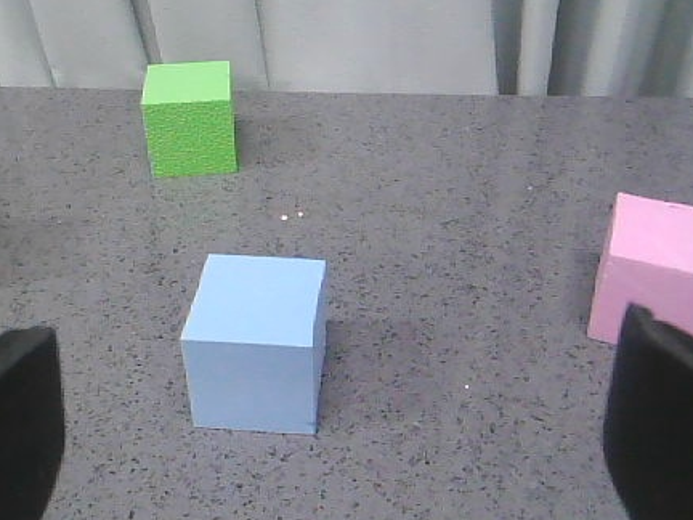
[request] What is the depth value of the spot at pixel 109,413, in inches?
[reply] 15.8 in
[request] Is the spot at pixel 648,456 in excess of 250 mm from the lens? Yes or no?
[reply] no
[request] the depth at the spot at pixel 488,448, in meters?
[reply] 0.386 m
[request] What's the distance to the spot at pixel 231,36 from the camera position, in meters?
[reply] 0.628 m
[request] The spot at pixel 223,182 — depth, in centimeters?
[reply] 56.1 cm
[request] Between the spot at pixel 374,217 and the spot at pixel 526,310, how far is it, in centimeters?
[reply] 12.4 cm
